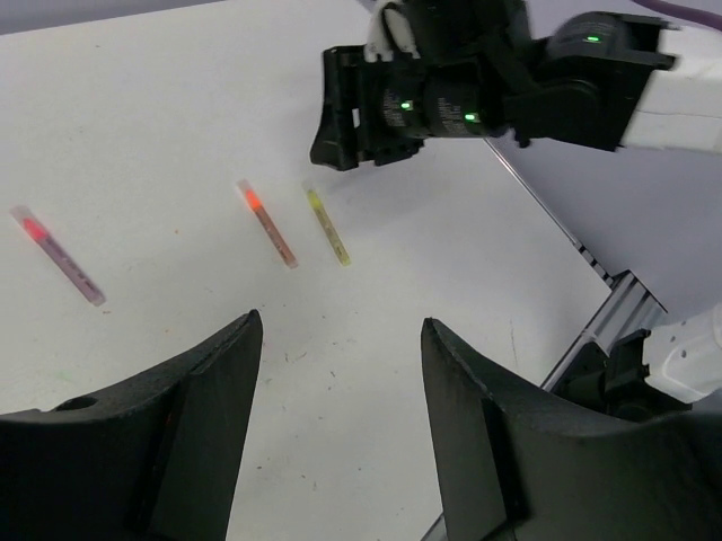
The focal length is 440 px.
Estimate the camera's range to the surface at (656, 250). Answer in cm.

68.6 cm

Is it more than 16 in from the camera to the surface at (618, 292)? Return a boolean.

true

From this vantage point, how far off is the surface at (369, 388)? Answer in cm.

47.7 cm

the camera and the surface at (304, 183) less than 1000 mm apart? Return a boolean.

true

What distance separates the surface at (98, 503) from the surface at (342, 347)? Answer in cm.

42.5 cm

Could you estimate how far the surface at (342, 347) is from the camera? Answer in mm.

485 mm

